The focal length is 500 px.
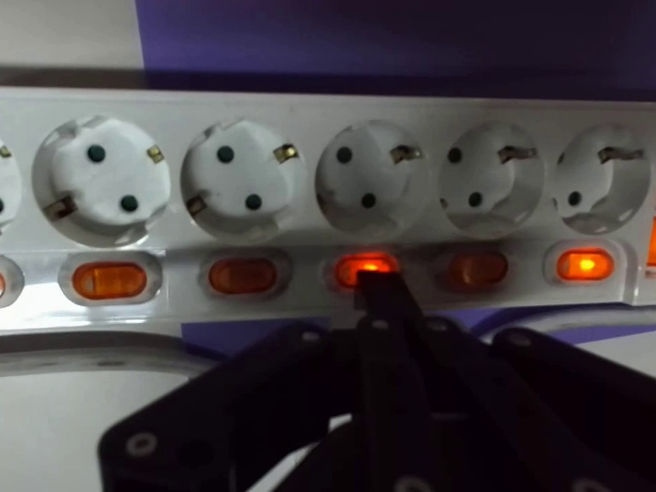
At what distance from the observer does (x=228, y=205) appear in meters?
0.171

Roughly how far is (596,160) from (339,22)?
112 mm

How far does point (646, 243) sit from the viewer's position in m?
0.195

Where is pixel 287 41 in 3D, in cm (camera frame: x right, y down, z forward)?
(-1.5, -7.7, 18.8)

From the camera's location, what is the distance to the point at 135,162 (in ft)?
0.534

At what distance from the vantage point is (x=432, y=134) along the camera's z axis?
167 mm

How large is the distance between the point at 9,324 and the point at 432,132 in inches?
5.87

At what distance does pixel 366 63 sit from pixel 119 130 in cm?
9.7

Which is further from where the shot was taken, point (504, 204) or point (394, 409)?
point (504, 204)

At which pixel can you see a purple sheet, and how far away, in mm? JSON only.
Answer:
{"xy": [432, 41], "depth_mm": 202}

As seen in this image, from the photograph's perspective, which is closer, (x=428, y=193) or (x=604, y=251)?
(x=428, y=193)

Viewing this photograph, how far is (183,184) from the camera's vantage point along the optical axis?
15.7cm

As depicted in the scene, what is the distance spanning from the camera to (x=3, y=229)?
5.62 inches

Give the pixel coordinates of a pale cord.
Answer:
(56, 361)

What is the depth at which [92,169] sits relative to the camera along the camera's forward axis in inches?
6.27

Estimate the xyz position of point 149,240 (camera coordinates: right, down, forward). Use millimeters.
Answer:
(-56, -2, 154)

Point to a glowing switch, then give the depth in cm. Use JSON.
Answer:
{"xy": [359, 261], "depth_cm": 17.1}

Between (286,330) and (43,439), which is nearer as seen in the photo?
(286,330)

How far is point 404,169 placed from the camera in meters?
0.182

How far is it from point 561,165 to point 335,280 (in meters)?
0.101
